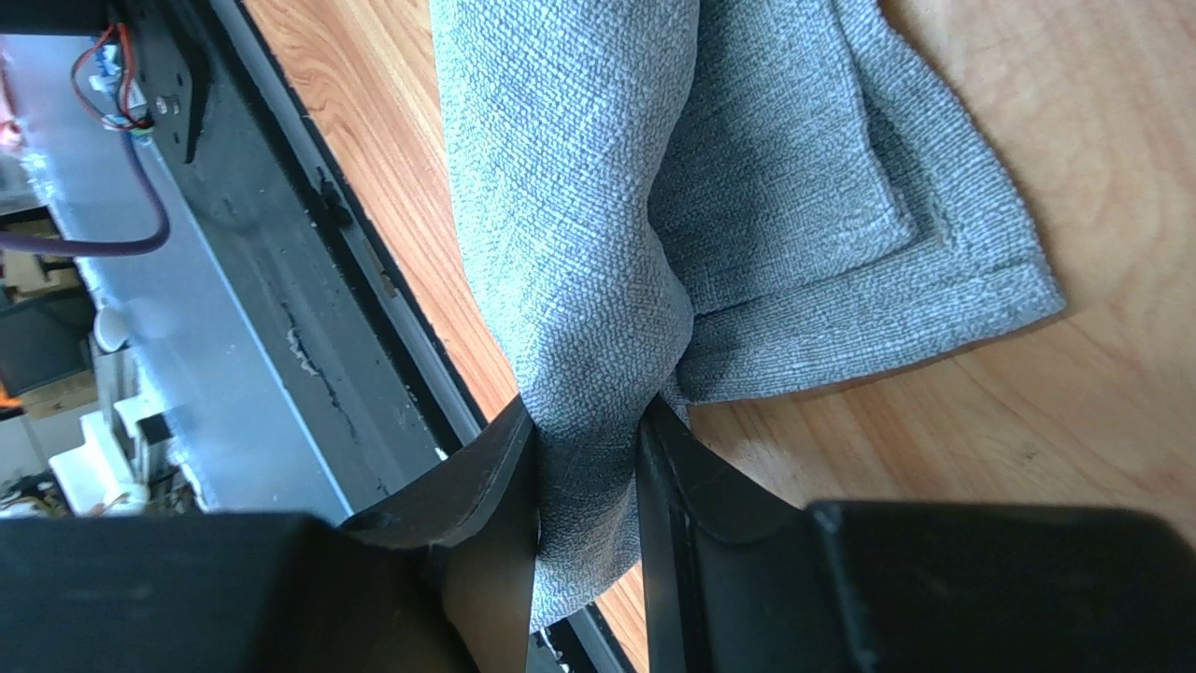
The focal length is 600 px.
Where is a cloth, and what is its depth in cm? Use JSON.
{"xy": [745, 227], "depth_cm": 11.6}
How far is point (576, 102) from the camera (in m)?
0.099
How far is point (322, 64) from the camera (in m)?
0.213
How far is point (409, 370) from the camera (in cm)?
25.1
